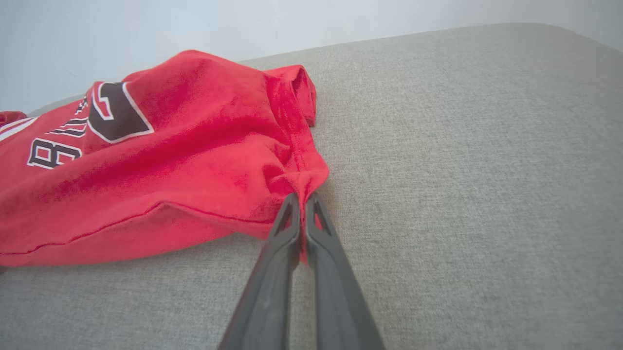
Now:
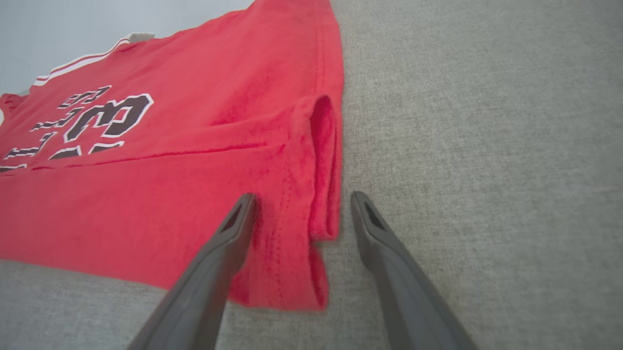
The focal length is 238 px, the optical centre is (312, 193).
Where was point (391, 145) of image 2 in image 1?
[393, 106]
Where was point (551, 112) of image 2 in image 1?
[477, 93]
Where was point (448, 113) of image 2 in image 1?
[423, 94]
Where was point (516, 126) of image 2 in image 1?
[459, 98]
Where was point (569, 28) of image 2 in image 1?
[493, 61]
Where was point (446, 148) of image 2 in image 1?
[422, 107]
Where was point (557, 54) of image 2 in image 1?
[484, 71]
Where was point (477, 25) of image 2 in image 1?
[441, 59]
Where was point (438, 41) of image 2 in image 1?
[418, 65]
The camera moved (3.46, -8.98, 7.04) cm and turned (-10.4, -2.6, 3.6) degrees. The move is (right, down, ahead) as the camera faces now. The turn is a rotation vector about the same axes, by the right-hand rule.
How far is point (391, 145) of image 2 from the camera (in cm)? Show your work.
Same point in image 1: (393, 106)
Lens distortion: small
With the camera's turn undone = (393, 106) rotated by (10.4, 2.6, -3.6) degrees = (406, 45)
Parallax in y = 45 - 145 = -100 px
Pixels from centre = 45 - 193 = -148 px
Depth = (focal length · move down - pixels from centre · move ahead) / parallax = (238 · (-8.98) - (-148) · 7.04) / (-100) = (-2137.24 - (-1041.92)) / (-100) = -1095.32 / (-100) = 11.0 cm
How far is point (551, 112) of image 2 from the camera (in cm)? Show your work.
Same point in image 1: (477, 93)
Lens distortion: too large to triangulate
Depth by eye ≈ 10.0 cm
